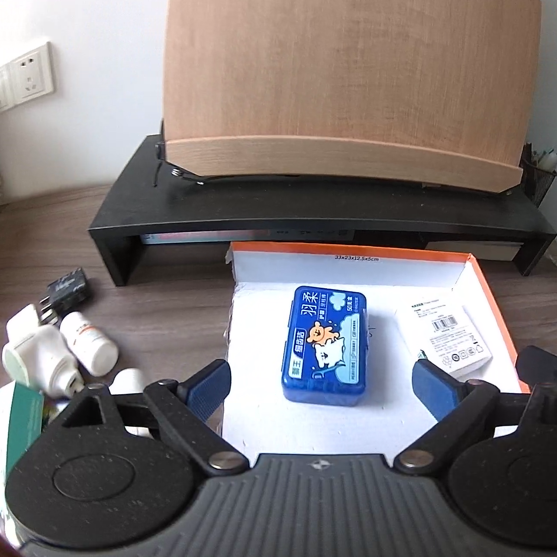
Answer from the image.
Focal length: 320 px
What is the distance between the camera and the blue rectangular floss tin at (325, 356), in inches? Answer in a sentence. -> Relative to the camera, the blue rectangular floss tin at (325, 356) sits at a depth of 8.7 inches.
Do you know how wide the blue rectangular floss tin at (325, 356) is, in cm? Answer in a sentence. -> To grasp the blue rectangular floss tin at (325, 356), the gripper must open about 5.8 centimetres.
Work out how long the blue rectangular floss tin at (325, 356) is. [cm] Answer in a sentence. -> End to end, the blue rectangular floss tin at (325, 356) spans about 9.0 centimetres.
